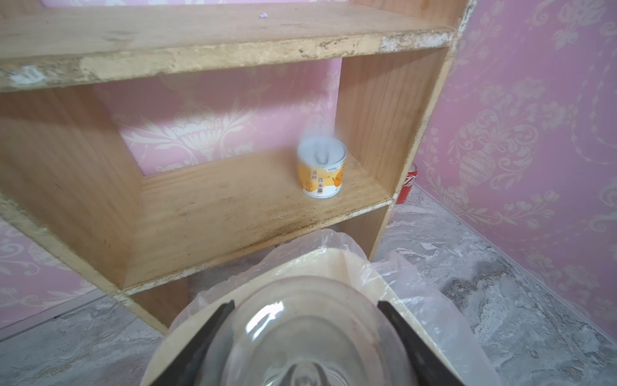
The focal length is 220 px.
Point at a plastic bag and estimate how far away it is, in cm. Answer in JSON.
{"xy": [438, 315], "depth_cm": 18.2}
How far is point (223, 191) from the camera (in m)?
0.35
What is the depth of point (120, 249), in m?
0.26
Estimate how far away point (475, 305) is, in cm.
44.6
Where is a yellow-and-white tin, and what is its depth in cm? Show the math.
Location: (322, 151)
Opposite edges: (314, 197), (324, 136)
Apparent span = √((324 − 314)² + (197 − 136)²) = 62 px
True span ≈ 9.3 cm
Depth = focal length × true span / apparent span = 220 × 9.3 / 62 = 33.0 cm
